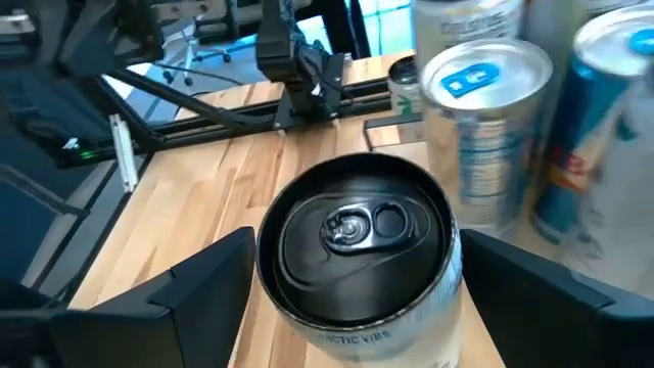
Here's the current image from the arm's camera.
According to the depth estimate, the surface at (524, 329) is 8cm from the camera.
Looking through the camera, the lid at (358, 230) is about 9cm away.
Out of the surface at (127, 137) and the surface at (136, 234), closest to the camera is the surface at (136, 234).
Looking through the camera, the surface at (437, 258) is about 9cm away.
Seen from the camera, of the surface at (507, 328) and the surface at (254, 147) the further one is the surface at (254, 147).
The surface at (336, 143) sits 57cm from the camera.
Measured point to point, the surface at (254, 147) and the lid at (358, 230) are 56cm apart.
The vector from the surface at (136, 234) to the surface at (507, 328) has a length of 62cm.
